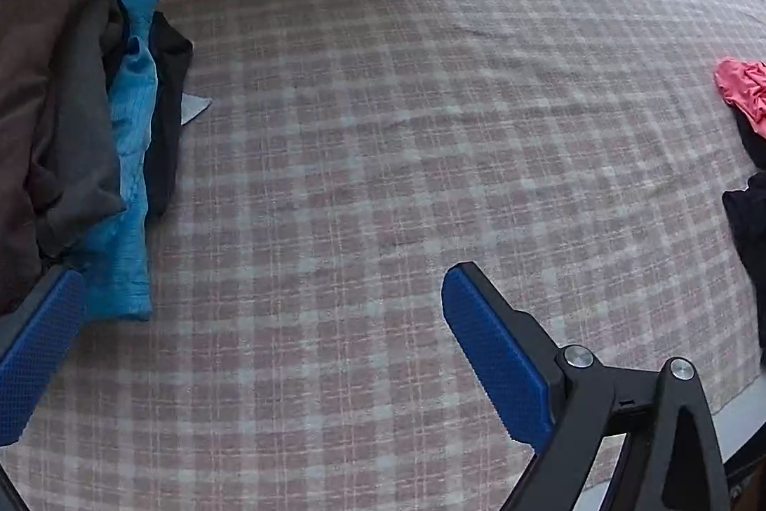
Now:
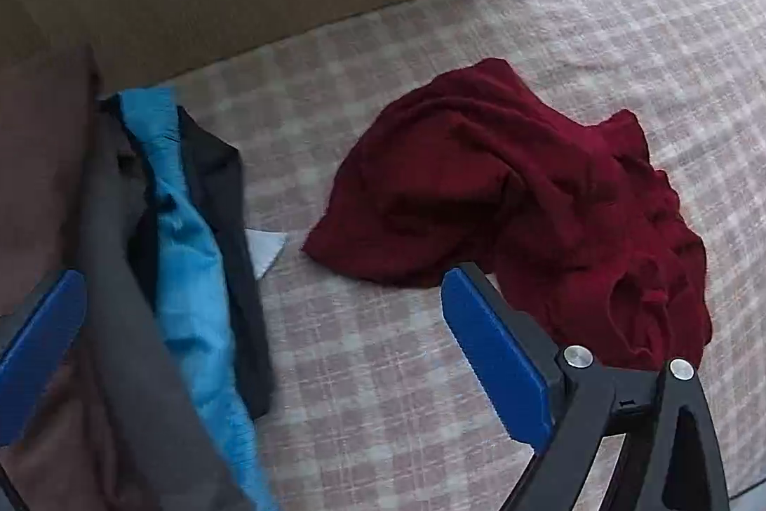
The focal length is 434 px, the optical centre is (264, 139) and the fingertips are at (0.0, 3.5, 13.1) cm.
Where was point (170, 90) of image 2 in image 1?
out of view
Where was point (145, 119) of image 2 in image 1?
[132, 7]
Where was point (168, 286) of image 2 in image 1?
[118, 90]
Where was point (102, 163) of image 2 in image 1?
[97, 6]
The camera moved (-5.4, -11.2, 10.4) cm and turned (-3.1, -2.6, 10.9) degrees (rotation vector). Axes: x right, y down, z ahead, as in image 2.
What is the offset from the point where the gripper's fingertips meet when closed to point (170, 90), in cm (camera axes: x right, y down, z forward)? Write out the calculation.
Match in image 1: out of view, so can't triangulate
Estimated depth ≈ 30.5 cm
Right of the camera ≈ -6.8 cm
Down from the camera ≈ -3.5 cm
Offset = (right, down, depth) − fingertips = (-6.8, -3.5, 30.5) − (0.0, 3.5, 13.1) = (-6.8, -7.0, 17.4) cm
Between the fingers? no
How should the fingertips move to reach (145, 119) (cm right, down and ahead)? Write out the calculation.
Match in image 1: (132, 7)
Lens distortion: too large to triangulate
Estimated depth ≈ 28.5 cm
Right of the camera ≈ -8.1 cm
Down from the camera ≈ -1.3 cm
Offset = (right, down, depth) − fingertips = (-8.1, -1.3, 28.5) − (0.0, 3.5, 13.1) = (-8.1, -4.8, 15.4) cm
Between the fingers? no
